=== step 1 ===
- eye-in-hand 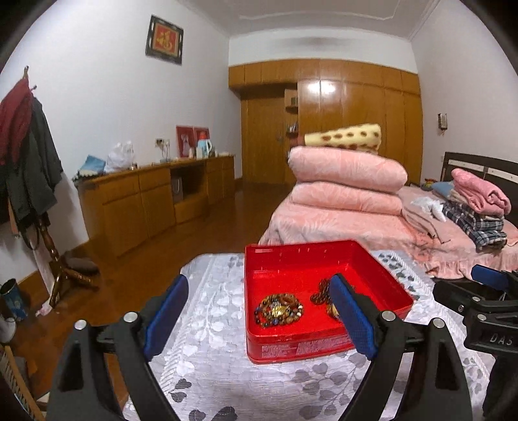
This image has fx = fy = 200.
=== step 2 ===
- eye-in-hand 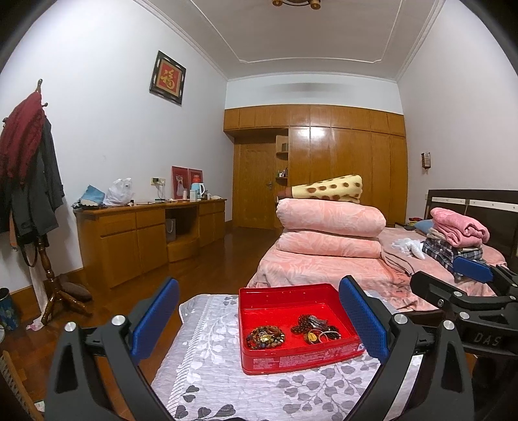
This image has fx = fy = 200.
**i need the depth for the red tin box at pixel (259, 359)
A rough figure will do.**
It's about 0.3m away.

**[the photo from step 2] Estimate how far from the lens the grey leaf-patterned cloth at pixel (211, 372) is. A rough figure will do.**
That's 0.3m.

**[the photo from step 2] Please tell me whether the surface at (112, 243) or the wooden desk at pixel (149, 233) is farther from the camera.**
That's the wooden desk at pixel (149, 233).

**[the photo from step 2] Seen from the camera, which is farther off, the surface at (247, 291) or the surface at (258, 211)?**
The surface at (258, 211).

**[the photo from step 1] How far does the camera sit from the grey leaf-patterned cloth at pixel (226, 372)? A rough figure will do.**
Close to 0.2m.

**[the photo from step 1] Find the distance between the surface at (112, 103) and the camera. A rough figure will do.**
The camera is 1.3m from the surface at (112, 103).

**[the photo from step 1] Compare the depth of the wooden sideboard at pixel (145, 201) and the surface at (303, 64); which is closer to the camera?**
The wooden sideboard at pixel (145, 201) is the nearer one.

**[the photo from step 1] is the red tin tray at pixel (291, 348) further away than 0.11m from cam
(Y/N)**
Y

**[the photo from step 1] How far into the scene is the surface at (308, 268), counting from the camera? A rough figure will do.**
Looks like 0.4m.

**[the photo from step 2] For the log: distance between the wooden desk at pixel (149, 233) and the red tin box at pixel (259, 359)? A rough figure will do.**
~1.7m

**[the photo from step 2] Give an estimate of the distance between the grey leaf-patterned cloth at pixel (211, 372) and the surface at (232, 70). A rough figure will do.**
The distance is about 4.4m.

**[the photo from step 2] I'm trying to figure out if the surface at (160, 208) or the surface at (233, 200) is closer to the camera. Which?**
The surface at (160, 208) is nearer.

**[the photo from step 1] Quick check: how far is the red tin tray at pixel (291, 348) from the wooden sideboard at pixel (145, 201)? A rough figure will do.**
About 1.6m, straight-line.

